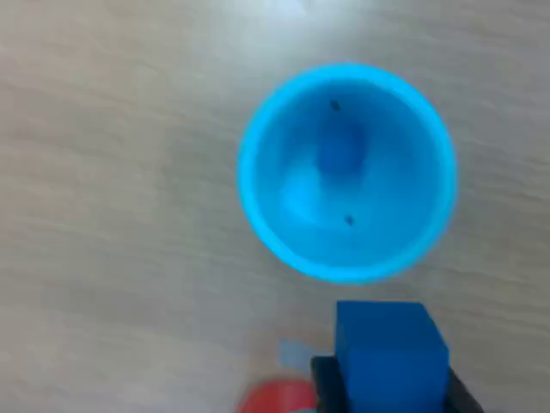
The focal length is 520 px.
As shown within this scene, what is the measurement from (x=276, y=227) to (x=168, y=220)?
0.322ft

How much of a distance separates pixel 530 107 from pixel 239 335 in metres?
0.223

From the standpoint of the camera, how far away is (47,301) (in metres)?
0.359

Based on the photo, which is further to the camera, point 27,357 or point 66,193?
point 27,357

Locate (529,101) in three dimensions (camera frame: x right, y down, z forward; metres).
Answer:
(0.142, -0.059, 0.296)

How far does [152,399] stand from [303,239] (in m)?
0.170

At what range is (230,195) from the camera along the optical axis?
0.328m

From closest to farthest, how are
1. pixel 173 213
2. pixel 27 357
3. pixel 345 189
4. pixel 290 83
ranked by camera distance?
pixel 290 83
pixel 345 189
pixel 173 213
pixel 27 357

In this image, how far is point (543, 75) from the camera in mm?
292

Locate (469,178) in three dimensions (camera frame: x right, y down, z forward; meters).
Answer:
(0.114, -0.017, 0.308)

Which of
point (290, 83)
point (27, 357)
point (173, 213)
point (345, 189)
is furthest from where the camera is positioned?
point (27, 357)

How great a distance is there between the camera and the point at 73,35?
322mm

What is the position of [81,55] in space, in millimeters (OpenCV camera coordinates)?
(-118, -93, 324)

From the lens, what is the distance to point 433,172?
0.246m

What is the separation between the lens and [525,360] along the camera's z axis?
0.324 metres

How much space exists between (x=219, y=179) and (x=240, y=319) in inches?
3.65

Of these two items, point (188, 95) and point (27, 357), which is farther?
point (27, 357)

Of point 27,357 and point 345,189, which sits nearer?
point 345,189

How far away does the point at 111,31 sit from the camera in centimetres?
31.8

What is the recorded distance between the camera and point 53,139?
336 millimetres

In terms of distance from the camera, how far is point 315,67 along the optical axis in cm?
30.7

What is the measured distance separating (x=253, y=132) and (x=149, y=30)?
11.8cm

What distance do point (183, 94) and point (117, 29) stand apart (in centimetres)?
5.4
